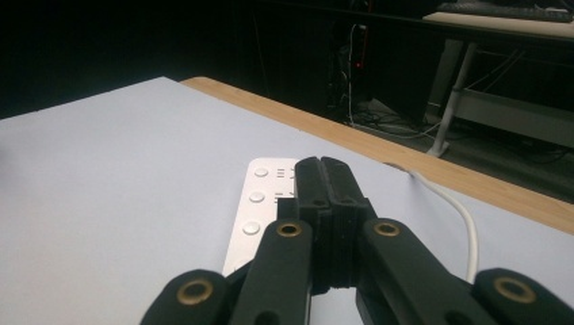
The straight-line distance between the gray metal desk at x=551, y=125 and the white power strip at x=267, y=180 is 166.5 centimeters.
